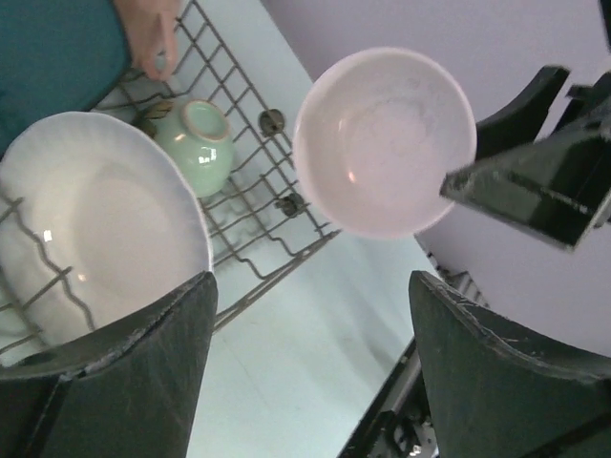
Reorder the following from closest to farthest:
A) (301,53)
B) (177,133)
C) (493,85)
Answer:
(177,133)
(493,85)
(301,53)

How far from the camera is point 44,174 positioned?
0.286 meters

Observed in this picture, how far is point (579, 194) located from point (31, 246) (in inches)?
13.85

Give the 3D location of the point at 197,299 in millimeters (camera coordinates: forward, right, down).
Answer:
(123, -32, 21)

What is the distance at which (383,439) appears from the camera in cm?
48.5

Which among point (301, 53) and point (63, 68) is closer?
point (63, 68)

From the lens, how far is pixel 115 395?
76 mm

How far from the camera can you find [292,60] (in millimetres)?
718

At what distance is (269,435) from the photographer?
410 mm

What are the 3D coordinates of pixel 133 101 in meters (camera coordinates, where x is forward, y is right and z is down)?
(0.464, -0.193, -0.143)

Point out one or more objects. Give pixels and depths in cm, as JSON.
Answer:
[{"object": "plate", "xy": [93, 219], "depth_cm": 30.0}]

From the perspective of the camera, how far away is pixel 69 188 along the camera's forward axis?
0.962 ft

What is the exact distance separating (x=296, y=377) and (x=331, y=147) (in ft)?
0.986

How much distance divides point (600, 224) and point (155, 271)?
0.896ft

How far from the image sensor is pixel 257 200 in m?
0.524

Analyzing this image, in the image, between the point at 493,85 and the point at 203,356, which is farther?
the point at 493,85

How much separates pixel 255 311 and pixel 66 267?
20.8 cm

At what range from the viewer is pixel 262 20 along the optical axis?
0.707m
